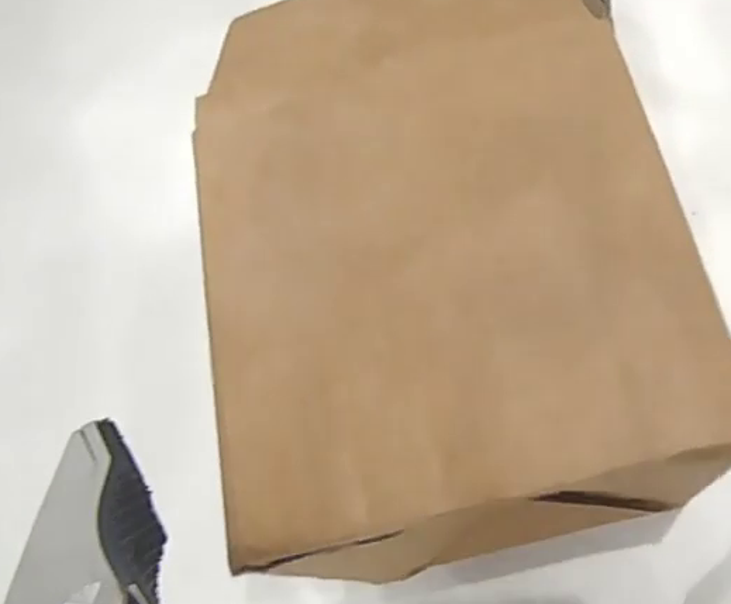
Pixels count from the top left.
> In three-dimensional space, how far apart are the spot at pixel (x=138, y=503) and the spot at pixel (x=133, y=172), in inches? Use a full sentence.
The distance separating the spot at pixel (x=138, y=503) and the spot at pixel (x=133, y=172) is roughly 6.7 in.
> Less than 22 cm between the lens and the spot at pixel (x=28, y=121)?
No
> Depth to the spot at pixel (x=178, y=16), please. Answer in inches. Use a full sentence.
The camera sees the spot at pixel (x=178, y=16) at a depth of 11.2 in.
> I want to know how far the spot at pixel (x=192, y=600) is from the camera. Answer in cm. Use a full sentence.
Measured from the camera, the spot at pixel (x=192, y=600) is 18.7 cm away.
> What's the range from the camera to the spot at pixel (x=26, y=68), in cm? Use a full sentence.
The z-distance from the camera to the spot at pixel (x=26, y=68) is 29.8 cm.
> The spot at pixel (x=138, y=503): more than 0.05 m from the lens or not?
Yes
